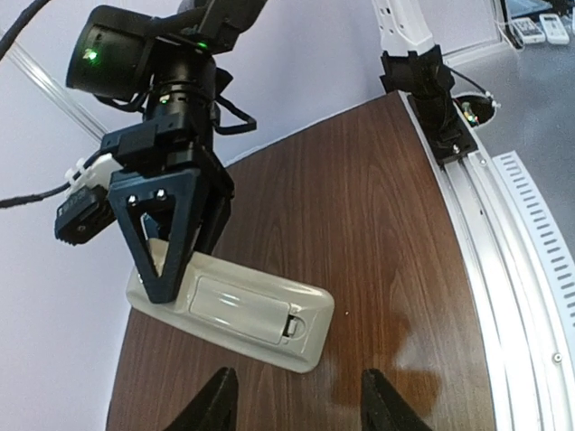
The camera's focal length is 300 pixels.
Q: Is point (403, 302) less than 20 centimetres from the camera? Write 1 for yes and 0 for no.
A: 0
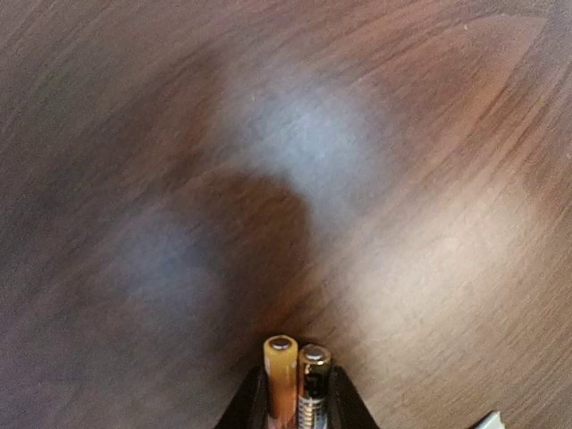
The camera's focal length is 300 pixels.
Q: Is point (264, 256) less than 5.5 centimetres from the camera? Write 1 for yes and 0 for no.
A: 0
